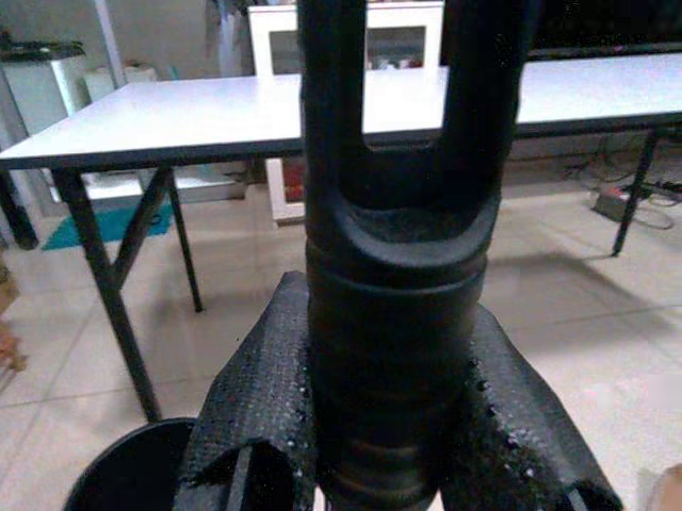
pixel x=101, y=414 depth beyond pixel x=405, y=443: 949 millimeters
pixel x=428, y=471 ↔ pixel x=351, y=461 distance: 13 millimeters
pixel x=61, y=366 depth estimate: 1146 millimeters
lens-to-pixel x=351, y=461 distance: 67 millimeters
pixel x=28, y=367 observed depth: 1145 millimeters
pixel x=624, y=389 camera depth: 1057 millimeters
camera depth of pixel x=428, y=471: 69 millimeters
